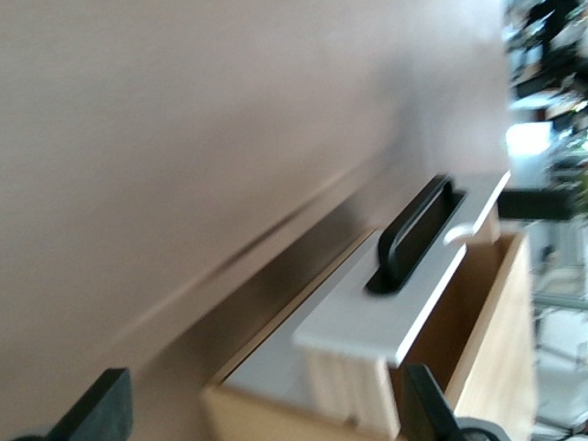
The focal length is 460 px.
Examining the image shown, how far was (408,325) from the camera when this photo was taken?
305 mm

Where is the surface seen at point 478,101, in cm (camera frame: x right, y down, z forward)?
(45.8, -29.7, 111.7)

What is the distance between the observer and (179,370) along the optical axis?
387 mm

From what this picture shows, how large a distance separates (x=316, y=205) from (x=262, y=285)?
12.7cm

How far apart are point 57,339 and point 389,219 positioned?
0.514 metres

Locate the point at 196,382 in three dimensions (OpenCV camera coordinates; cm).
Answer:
(-8.4, 14.1, 40.4)

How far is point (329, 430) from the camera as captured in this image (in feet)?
1.093

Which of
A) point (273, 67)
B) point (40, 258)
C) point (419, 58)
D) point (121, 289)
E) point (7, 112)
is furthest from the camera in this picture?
point (419, 58)

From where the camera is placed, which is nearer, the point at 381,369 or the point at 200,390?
the point at 381,369

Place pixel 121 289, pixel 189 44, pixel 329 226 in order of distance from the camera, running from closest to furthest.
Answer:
pixel 121 289
pixel 189 44
pixel 329 226

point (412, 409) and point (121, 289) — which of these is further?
point (121, 289)

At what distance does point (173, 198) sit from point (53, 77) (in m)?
0.125

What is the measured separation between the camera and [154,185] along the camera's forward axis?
14.18 inches

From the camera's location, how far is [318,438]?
0.339 m

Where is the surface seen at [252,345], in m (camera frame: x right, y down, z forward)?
(-0.040, 0.122, 0.451)

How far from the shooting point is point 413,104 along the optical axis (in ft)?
2.547

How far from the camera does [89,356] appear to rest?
322mm

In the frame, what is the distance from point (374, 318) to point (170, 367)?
0.175m

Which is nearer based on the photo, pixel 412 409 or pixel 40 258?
pixel 412 409

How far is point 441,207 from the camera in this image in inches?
17.23

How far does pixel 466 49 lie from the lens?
1.031 m

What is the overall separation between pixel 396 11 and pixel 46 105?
1.950 feet

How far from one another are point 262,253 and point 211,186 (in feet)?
0.317
